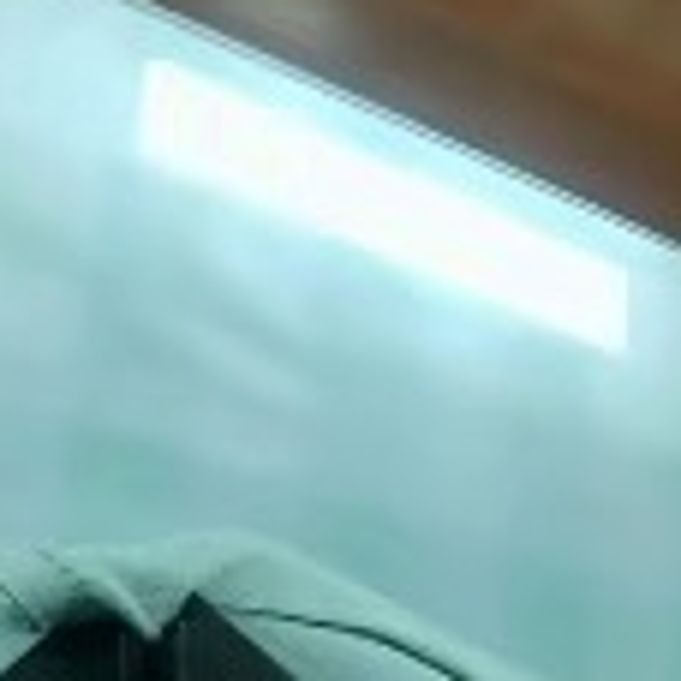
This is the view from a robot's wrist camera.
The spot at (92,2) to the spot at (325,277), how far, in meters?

~0.108 m

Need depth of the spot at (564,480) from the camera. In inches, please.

~19.0 in

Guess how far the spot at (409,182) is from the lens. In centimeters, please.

~47.8 cm

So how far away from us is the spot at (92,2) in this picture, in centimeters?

~42.5 cm

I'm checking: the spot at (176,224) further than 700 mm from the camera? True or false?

false

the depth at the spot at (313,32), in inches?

~18.0 in

